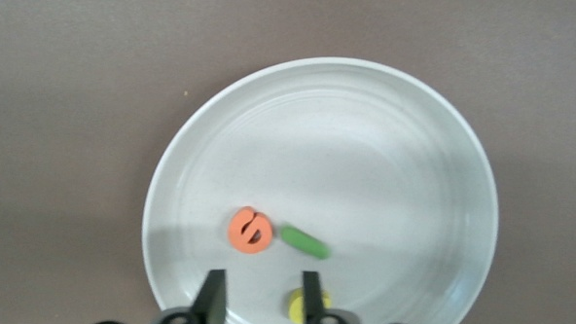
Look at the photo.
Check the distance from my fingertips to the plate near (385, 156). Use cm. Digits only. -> 10.6
